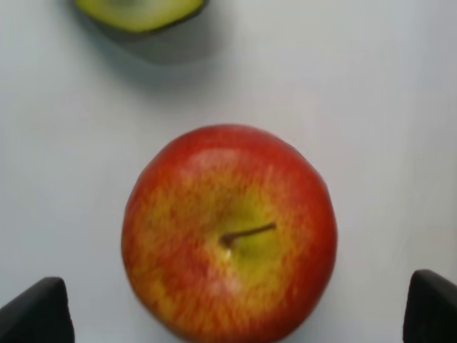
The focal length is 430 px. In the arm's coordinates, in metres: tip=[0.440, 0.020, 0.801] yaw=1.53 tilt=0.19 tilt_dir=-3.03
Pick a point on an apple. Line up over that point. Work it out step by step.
Apple: at (228, 233)
Where the gripper would land: (242, 259)
Error right in the picture ≈ -0.004 m
Error up in the picture ≈ 0.007 m
Picture right, in the arm's axes = (cos(yaw), sin(yaw)) = (cos(1.53), sin(1.53)) = (0.041, 0.999)
Picture up, in the arm's axes = (-sin(yaw), cos(yaw)) = (-0.999, 0.041)
Move = error right × picture right + error up × picture up = -0.004 × (0.041, 0.999) + 0.007 × (-0.999, 0.041) = (-0.007, -0.004) m
Goal = tip + move = (0.440, 0.020) + (-0.007, -0.004) = (0.433, 0.016) m
Distance to move = √((-0.007)² + (-0.004)²) = 0.008 m
Lined up before the move (within 0.02 m)? 0.008 < 0.02, so yes
